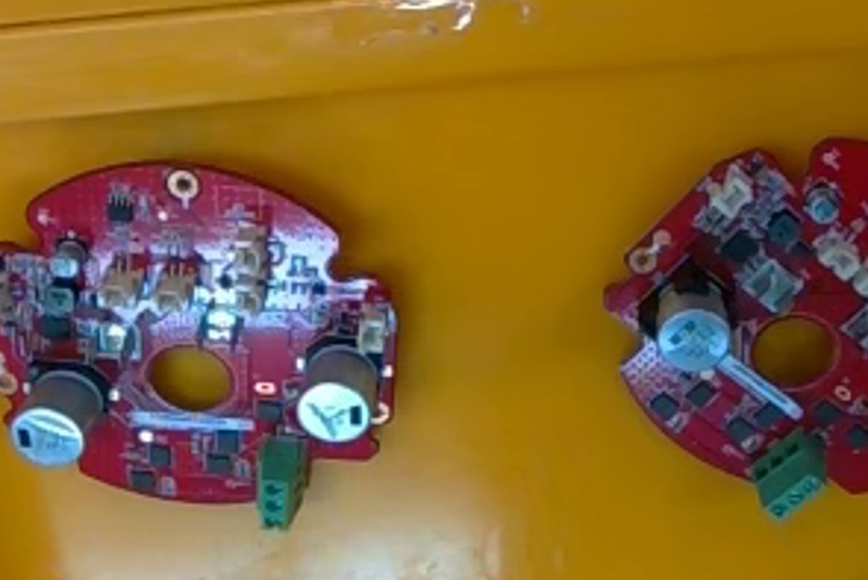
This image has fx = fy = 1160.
Query: To move the capacitor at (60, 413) away from the middle of the image, do I slide it left or right?
Result: left
Query: If a marble started at the red circuit board at (154, 257) and rolled straight toward the right edge of the photo, would it cross the photo's centre line?
Result: yes
